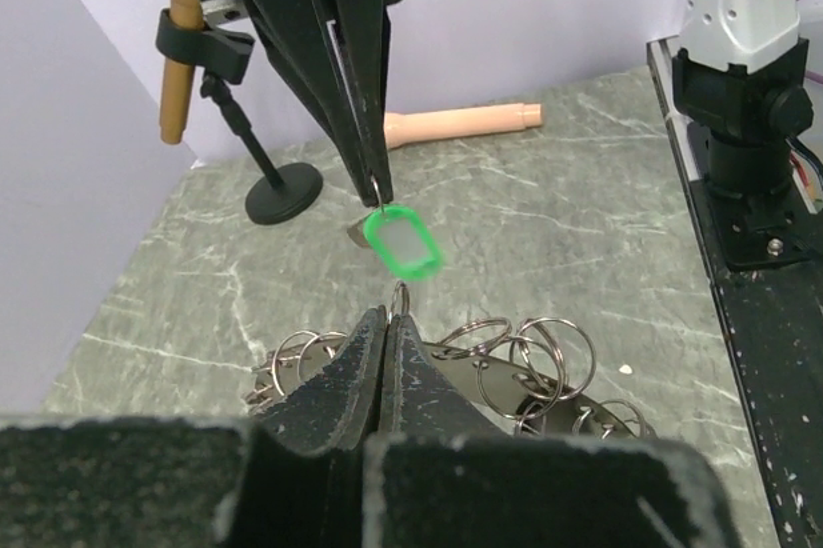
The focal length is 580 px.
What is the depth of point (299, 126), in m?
0.884
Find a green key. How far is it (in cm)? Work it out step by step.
Pixel: (398, 235)
Edges: (381, 258), (425, 228)
Span in the image = √((425 − 381)² + (258 − 228)²) = 53 px
Real span ≈ 2.0 cm
Distance from the camera = focal length × real span ÷ span in the image = 580 × 2.0 ÷ 53 = 21.9 cm
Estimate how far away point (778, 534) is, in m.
0.337
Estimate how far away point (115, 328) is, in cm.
70.1
